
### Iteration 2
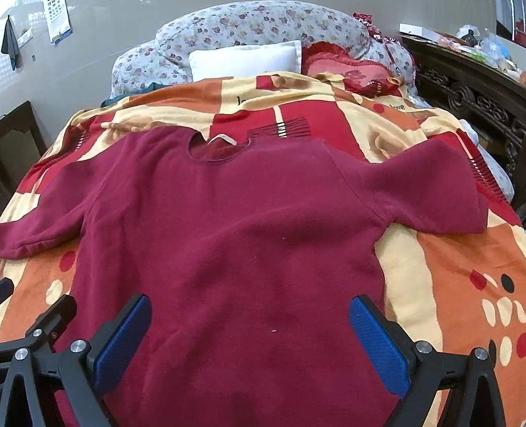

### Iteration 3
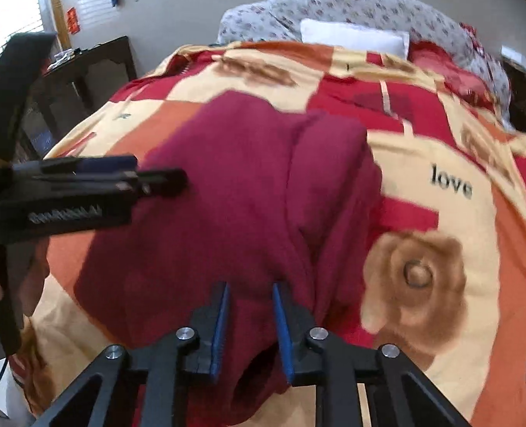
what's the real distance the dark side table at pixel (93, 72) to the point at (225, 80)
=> About 207.4 cm
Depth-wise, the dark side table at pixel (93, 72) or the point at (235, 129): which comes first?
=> The point at (235, 129)
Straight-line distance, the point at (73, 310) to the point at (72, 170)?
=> About 12.7 cm
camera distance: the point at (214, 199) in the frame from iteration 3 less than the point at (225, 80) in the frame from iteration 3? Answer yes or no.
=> Yes
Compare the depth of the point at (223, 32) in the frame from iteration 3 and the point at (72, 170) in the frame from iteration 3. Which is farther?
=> The point at (223, 32) in the frame from iteration 3
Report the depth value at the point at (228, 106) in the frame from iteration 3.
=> About 20.5 cm
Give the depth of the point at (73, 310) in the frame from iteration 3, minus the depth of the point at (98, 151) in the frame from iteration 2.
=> -20.0 cm
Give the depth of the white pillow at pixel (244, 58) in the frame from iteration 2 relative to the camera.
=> About 69.4 cm
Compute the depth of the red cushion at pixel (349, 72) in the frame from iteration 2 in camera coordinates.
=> About 71.0 cm
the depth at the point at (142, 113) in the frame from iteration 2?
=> About 42.5 cm
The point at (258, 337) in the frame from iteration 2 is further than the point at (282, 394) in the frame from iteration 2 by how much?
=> About 3.2 cm
